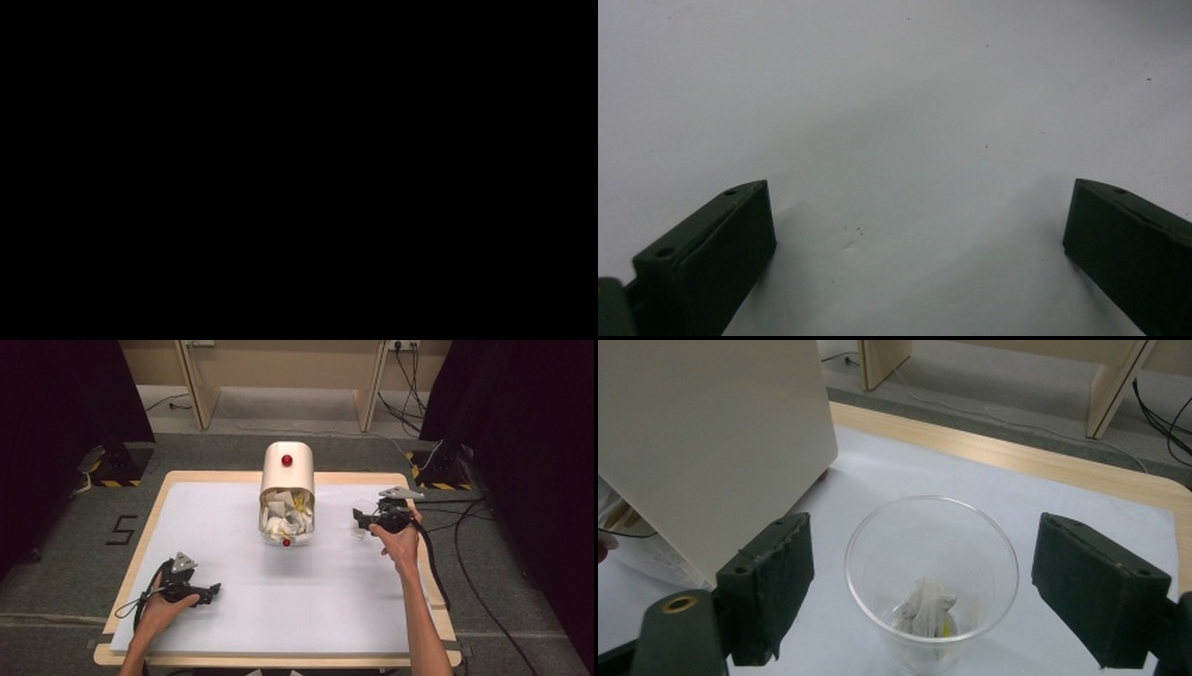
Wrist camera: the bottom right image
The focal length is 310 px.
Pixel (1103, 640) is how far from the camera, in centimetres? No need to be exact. Approximately 7 cm.
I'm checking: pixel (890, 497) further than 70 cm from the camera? No.
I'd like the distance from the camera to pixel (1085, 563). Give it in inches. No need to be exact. Approximately 3 in.
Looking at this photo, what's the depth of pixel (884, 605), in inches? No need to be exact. Approximately 7 in.
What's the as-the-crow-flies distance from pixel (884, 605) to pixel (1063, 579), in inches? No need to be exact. Approximately 5 in.
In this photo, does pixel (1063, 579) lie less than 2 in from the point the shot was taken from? No.
